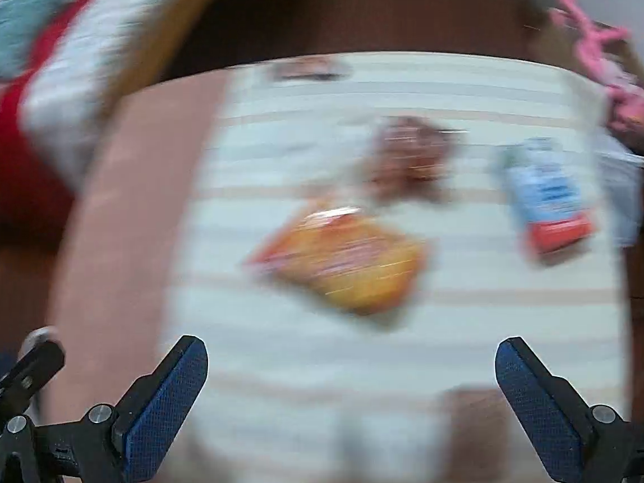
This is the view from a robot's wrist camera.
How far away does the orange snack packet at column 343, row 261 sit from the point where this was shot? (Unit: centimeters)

approx. 23.2 cm

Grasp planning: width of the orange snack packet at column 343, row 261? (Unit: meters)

approx. 0.068 m

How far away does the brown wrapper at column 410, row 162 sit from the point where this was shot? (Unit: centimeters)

approx. 25.0 cm

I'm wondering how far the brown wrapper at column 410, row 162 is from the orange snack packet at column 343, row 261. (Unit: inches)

approx. 3.5 in

